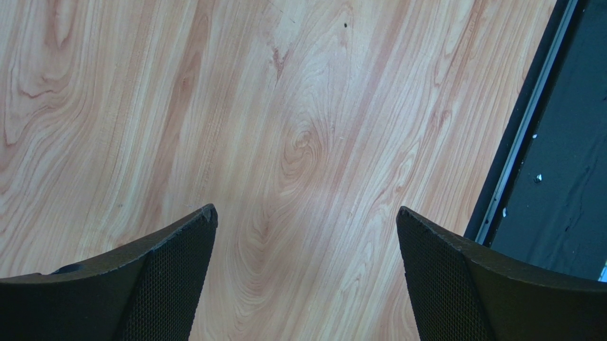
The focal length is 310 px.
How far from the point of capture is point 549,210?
0.916ft

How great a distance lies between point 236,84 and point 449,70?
175mm

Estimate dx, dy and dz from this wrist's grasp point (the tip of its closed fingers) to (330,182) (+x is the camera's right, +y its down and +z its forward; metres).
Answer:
(0.020, -0.011, 0.109)

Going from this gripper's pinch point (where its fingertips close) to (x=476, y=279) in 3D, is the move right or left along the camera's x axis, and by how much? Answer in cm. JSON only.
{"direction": "right", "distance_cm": 4.4}

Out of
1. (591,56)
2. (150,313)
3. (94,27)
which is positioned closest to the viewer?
(150,313)

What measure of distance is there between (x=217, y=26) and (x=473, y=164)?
0.788ft

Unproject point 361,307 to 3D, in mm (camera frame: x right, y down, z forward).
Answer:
(48, 122, 278)

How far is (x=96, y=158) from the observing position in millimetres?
236

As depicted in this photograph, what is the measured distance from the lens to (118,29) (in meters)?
0.224

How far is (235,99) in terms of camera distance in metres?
0.240

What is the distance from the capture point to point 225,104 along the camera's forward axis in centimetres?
24.0

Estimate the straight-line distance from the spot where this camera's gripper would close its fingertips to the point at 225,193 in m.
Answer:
0.121

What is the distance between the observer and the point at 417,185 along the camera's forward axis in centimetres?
26.6

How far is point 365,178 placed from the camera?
0.261 meters

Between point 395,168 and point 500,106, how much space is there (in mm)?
107

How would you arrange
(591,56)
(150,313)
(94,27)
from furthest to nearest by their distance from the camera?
(591,56)
(94,27)
(150,313)

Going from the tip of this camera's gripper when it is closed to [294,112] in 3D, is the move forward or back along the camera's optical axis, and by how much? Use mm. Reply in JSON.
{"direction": "forward", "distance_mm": 97}

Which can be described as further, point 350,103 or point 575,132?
point 575,132

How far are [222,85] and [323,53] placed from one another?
0.272 ft

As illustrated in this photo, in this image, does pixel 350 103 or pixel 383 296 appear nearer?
pixel 350 103

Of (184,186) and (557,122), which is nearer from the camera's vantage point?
(184,186)

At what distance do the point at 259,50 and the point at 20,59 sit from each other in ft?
0.562

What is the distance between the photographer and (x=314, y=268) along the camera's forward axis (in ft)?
0.880

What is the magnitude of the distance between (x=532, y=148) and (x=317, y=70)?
0.667 feet

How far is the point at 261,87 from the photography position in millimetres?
241

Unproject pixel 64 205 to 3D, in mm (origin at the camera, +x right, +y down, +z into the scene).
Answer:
(-190, 25, 238)

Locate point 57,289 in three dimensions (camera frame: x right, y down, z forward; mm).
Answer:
(-45, 21, 54)
